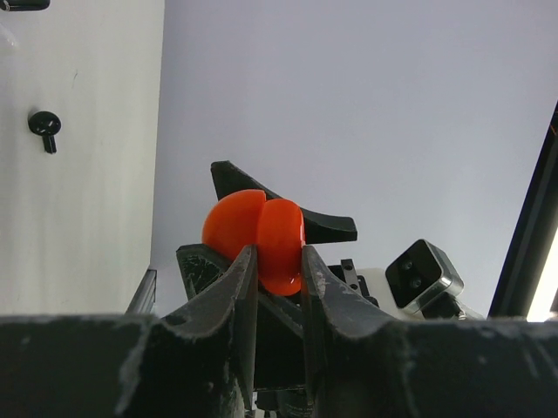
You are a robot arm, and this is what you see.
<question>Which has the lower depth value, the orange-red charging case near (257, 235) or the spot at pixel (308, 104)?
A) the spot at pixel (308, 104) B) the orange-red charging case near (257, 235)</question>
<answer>B</answer>
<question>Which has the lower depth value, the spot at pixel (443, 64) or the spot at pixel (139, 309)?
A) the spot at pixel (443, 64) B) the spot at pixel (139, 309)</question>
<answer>B</answer>
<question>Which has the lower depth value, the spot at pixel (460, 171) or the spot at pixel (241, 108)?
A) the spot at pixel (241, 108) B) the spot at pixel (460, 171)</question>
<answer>A</answer>
